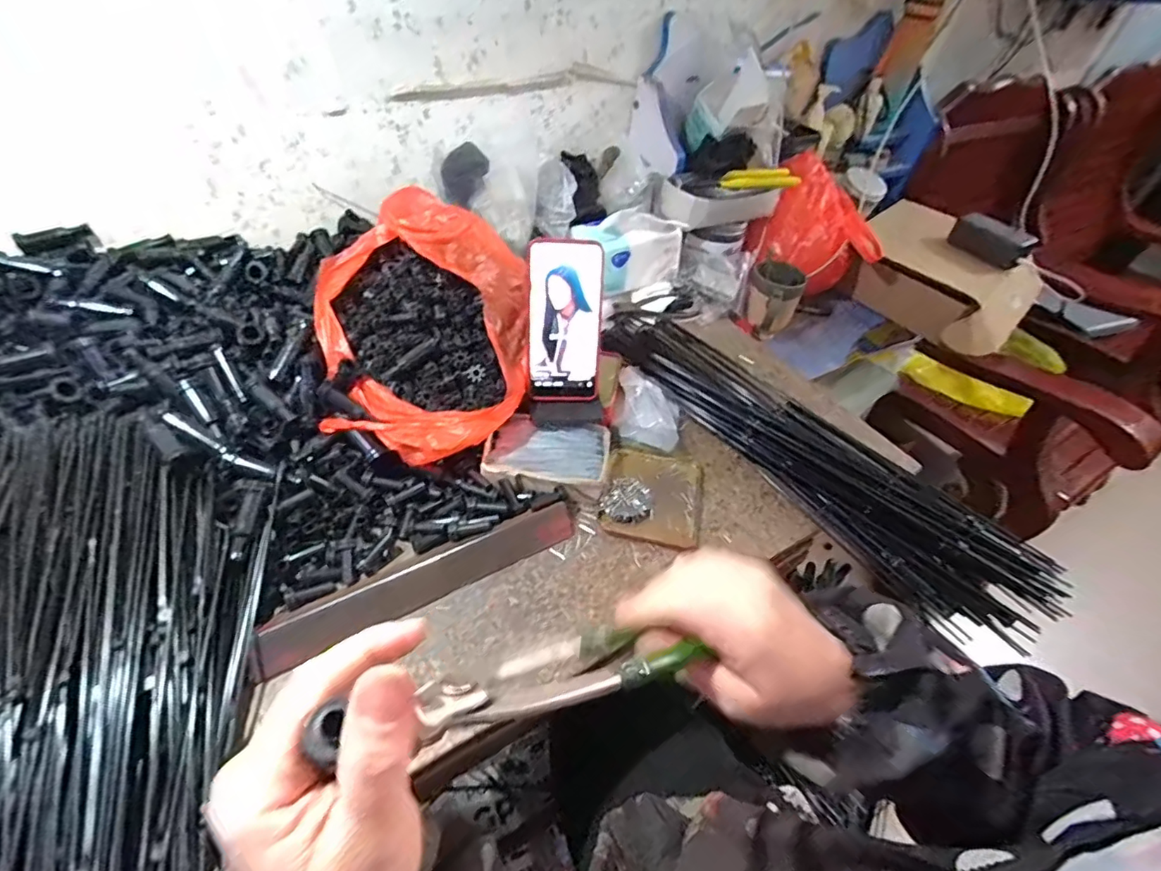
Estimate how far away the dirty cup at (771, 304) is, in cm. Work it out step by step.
Edges: (767, 259), (767, 338)
Actual size across the line of sight ~ 12.9 cm
Size in the image = 338 - 259 = 79 px
Focal length ~ 540 px
Distance = focal length * actual size / size in the image = 540 * 12.9 / 79 = 88.2 cm
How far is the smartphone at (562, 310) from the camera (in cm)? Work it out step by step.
Edges: (566, 239), (566, 400)
Actual size across the line of sight ~ 16.8 cm
Size in the image = 400 - 239 = 161 px
Distance = focal length * actual size / size in the image = 540 * 16.8 / 161 = 56.3 cm
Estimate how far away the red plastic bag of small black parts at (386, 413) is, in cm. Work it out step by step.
Edges: (420, 187), (420, 466)
Actual size across the line of sight ~ 29.1 cm
Size in the image = 466 - 187 = 279 px
Distance = focal length * actual size / size in the image = 540 * 29.1 / 279 = 56.3 cm
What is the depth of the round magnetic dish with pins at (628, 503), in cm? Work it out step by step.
Edges: (598, 501), (652, 501)
Actual size across the line of sight ~ 5.6 cm
Size in the image = 652 - 598 = 54 px
Distance = focal length * actual size / size in the image = 540 * 5.6 / 54 = 56.0 cm
